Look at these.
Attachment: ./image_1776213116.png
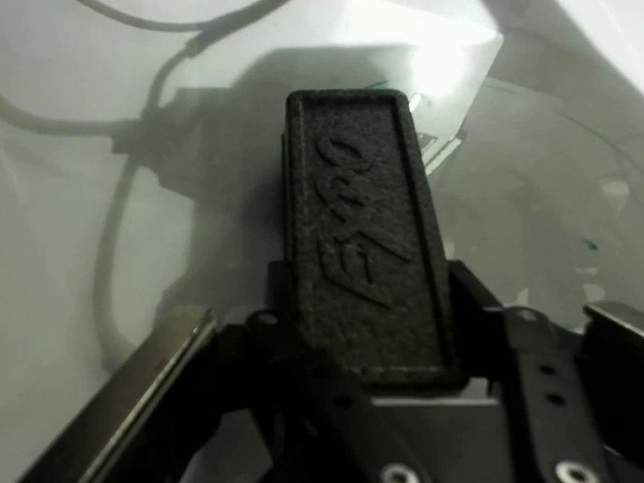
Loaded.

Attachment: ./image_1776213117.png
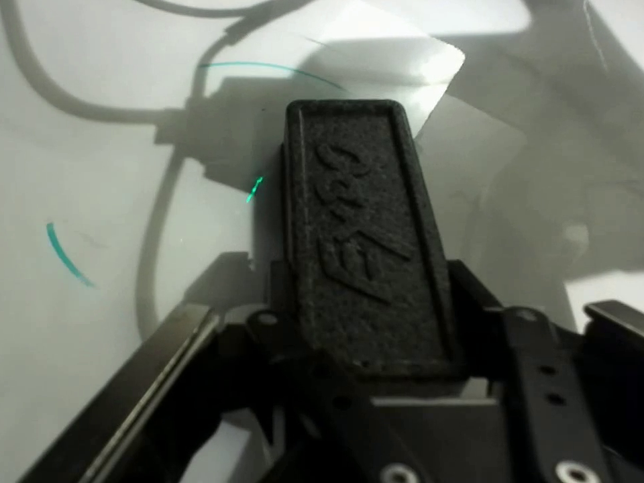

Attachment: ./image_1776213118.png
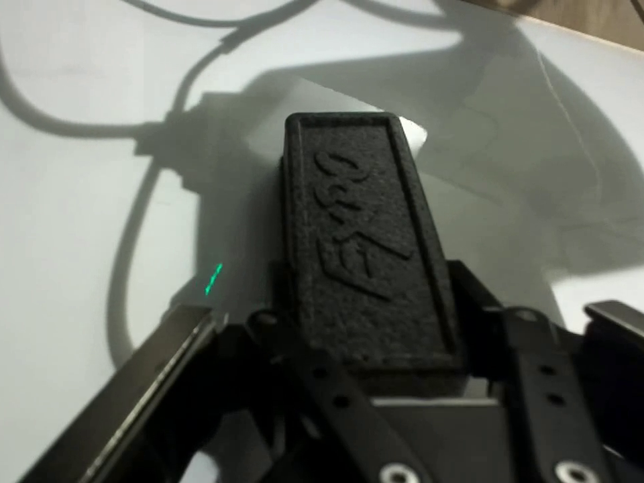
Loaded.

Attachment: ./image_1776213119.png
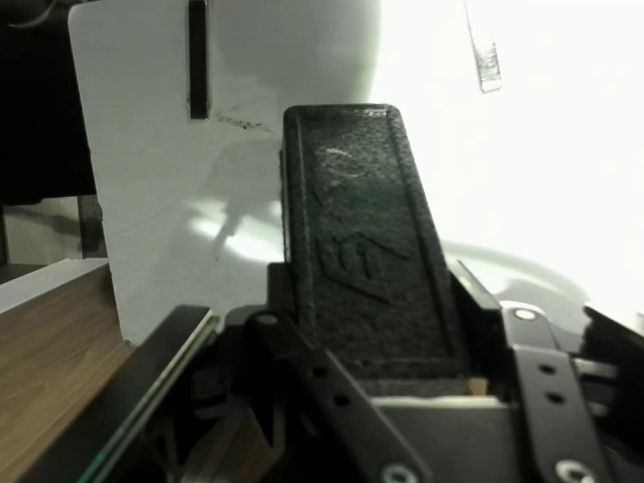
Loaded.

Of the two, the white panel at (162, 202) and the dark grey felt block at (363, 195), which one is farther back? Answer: the white panel
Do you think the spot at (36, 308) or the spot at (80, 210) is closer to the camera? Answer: Looks like the spot at (36, 308).
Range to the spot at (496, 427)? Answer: The depth is 9.2 cm.
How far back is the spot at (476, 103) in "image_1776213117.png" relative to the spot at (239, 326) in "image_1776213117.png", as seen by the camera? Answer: by 17.5 cm
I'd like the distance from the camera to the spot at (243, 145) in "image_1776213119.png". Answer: It's about 26.1 cm away.
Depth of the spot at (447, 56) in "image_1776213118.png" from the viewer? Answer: 35.7 cm or so.
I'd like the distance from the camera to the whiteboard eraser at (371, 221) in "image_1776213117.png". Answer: Roughly 16.4 cm from the viewpoint.
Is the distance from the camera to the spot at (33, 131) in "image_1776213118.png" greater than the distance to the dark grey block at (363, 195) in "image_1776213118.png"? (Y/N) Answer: Y
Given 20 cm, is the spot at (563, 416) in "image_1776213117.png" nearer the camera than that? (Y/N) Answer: Y
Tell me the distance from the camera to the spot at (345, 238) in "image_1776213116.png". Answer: About 15.0 cm.
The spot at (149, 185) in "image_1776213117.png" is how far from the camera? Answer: I'd say 20.4 cm.
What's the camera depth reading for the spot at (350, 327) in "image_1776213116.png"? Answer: Its depth is about 13.6 cm.
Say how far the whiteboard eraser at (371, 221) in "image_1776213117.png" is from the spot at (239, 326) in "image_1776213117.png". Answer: roughly 6.0 cm
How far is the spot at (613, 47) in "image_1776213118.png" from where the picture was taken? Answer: 44.4 cm.
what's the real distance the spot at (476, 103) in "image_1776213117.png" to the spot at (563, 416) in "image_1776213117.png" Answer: About 24.9 cm, straight-line.
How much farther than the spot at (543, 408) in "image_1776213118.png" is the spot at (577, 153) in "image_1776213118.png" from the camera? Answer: Looks like 21.9 cm.
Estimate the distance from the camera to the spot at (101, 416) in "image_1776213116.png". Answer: 8.5 cm or so.
